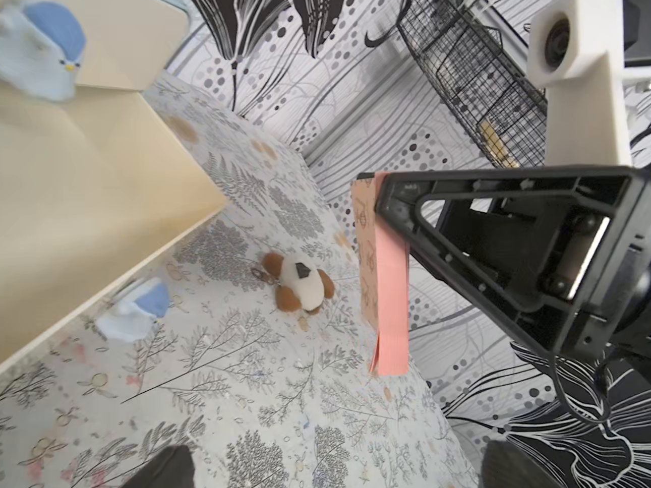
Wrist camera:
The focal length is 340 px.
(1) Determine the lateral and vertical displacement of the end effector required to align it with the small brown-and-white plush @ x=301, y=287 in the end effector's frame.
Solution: 3.7 centimetres to the left, 11.9 centimetres down.
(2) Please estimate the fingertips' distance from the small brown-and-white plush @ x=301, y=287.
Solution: 31.6 centimetres.
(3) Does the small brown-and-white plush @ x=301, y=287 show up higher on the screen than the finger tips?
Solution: Yes.
